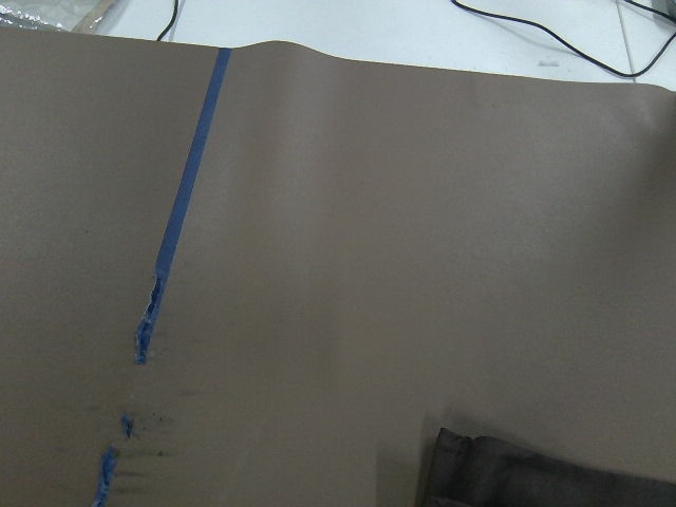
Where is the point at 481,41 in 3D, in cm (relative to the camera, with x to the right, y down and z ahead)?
(16.3, -24.5, 56.0)

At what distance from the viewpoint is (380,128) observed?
367mm

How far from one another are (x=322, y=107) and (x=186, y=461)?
0.850ft

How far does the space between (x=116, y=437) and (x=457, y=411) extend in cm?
19.0

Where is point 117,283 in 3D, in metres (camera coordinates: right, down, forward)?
(-0.138, 0.017, 0.308)

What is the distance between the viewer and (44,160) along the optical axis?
1.140ft

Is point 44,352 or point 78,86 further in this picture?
point 78,86

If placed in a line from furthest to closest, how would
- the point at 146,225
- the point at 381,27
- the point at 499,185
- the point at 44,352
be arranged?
the point at 381,27 → the point at 499,185 → the point at 146,225 → the point at 44,352

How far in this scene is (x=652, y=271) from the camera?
1.054ft

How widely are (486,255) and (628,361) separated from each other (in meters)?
0.10

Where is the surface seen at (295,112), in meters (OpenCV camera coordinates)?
(-0.033, -0.109, 0.371)

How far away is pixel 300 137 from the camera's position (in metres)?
0.36

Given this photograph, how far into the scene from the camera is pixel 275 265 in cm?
31.6

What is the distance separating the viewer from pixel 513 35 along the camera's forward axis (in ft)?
1.85

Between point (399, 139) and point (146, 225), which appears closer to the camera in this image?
point (146, 225)

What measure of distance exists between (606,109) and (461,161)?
0.425 ft

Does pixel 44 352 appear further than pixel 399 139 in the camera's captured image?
No

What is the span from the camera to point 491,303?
1.013ft

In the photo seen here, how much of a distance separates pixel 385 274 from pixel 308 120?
13.5 centimetres

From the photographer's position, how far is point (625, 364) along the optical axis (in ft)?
0.96

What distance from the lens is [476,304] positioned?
0.31m

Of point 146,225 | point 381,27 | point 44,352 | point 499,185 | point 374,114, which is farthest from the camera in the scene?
point 381,27

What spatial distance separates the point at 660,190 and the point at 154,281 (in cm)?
35.3
